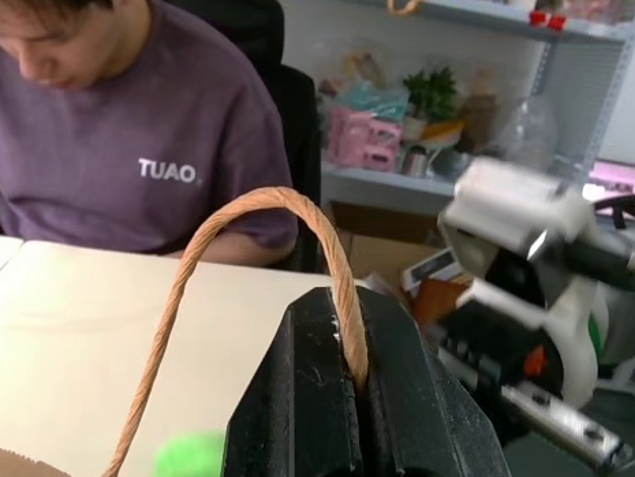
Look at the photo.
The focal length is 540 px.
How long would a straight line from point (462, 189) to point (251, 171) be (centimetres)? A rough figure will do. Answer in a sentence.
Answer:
The actual distance between point (462, 189) and point (251, 171) is close to 58 centimetres.
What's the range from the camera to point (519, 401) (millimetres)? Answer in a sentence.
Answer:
From the viewpoint of this photo, point (519, 401) is 192 millimetres away.
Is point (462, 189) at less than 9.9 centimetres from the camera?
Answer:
No.
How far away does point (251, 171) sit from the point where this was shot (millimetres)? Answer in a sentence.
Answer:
Point (251, 171) lies at roughly 759 millimetres from the camera.
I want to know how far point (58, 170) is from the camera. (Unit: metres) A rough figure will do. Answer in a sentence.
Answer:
The distance between the lens and point (58, 170) is 0.73 metres.
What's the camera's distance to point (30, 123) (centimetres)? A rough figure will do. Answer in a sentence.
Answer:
In camera coordinates, point (30, 123) has a depth of 72 centimetres.
